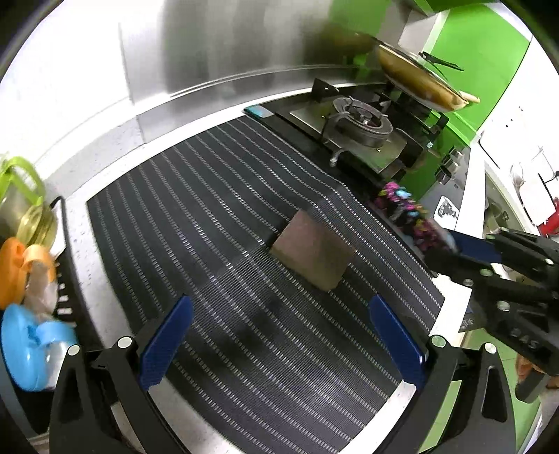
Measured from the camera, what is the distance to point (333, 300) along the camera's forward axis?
0.684ft

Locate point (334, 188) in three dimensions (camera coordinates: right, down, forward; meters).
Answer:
(0.070, -0.065, 0.277)

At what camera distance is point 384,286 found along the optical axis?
8.82 inches

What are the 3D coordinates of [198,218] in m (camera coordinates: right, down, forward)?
(-0.093, -0.021, 0.228)

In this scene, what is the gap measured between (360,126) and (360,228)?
0.577 ft

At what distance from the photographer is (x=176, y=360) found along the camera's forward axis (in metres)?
0.157

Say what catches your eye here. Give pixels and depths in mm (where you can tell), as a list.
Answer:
- steel backsplash (227, 52)
- mat (210, 210): 235 mm
- gas stove (360, 129): 302 mm
- lidded pan (416, 77): 347 mm

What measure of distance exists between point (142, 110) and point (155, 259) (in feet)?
0.742

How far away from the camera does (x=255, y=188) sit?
0.847ft

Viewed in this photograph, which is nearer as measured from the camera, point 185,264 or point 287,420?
point 287,420

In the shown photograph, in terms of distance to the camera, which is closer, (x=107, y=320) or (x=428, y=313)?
(x=107, y=320)

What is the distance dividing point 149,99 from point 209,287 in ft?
0.946

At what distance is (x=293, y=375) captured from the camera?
169 mm

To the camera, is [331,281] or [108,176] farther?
[108,176]

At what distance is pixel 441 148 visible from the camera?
0.427m

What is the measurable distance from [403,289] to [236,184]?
0.244 m

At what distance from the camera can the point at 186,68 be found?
0.229 meters

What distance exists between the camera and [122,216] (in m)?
0.212
